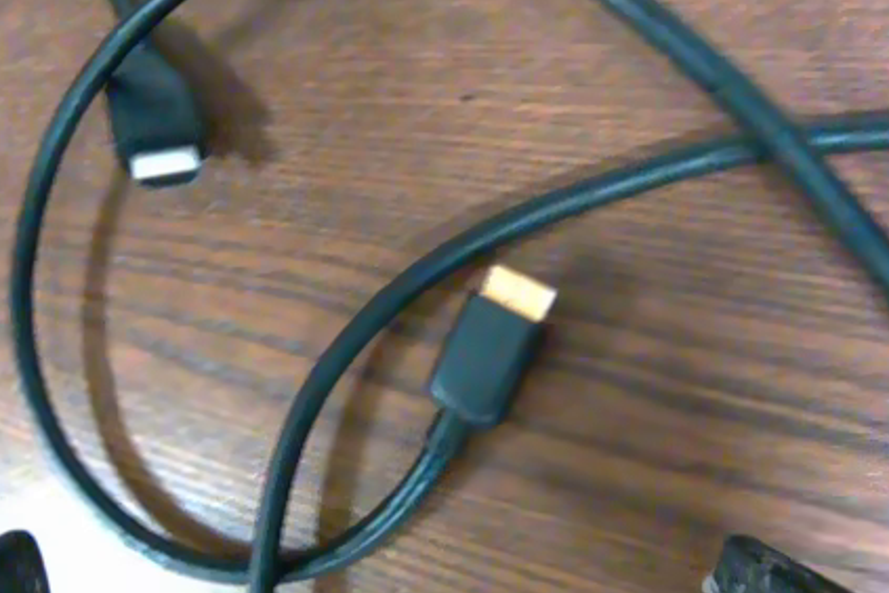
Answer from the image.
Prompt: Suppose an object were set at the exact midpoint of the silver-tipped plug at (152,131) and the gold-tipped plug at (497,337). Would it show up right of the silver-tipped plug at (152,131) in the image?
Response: yes

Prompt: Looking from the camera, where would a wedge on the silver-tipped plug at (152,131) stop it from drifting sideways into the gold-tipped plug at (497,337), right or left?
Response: right

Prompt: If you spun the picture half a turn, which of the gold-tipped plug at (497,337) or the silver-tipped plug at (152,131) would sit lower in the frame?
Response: the silver-tipped plug

